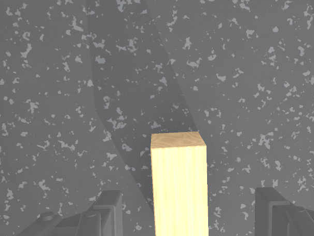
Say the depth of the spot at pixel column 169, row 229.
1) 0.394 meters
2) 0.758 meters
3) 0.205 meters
3
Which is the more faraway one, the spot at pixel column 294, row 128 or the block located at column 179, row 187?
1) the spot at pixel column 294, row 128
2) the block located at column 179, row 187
1
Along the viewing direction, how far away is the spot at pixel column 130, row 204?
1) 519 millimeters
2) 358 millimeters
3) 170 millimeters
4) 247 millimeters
4
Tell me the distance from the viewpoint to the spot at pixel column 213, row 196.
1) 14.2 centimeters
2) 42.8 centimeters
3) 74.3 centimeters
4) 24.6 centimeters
4
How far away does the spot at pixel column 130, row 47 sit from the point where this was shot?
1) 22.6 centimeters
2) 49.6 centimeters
1
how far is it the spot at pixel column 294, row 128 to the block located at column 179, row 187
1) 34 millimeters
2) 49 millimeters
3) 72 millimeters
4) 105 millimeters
4
